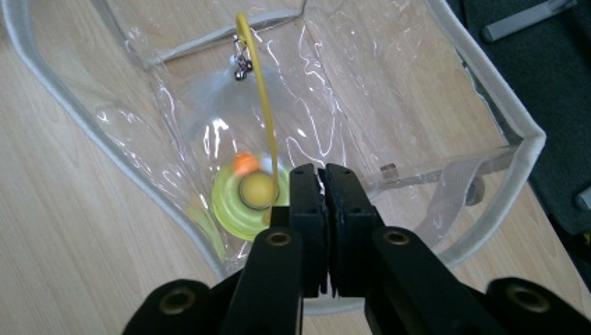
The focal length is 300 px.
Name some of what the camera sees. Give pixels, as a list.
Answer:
- duller ball (257, 190)
- thin yellow cord (265, 105)
- small metal clip (241, 64)

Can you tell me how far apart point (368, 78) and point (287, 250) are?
0.350m

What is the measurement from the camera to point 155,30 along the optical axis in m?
0.336

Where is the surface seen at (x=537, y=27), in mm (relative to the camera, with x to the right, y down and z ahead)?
(1029, -594, 1278)

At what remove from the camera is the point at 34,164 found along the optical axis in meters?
0.296

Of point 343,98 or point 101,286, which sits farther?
point 343,98

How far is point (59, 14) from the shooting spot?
1.045ft

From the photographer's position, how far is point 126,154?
1.026ft

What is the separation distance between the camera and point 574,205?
1201 mm

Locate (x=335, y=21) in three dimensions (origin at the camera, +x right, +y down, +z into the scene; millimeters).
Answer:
(50, -182, 379)

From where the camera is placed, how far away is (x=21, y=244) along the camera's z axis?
11.20 inches

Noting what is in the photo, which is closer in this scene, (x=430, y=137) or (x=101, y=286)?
(x=101, y=286)

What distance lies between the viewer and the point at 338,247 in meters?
0.079

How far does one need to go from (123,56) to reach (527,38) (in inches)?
61.04

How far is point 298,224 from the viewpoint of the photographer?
0.080 m

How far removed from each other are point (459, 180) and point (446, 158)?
0.708 ft

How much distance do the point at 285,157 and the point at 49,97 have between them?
24.9 centimetres

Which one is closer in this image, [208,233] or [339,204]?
[339,204]
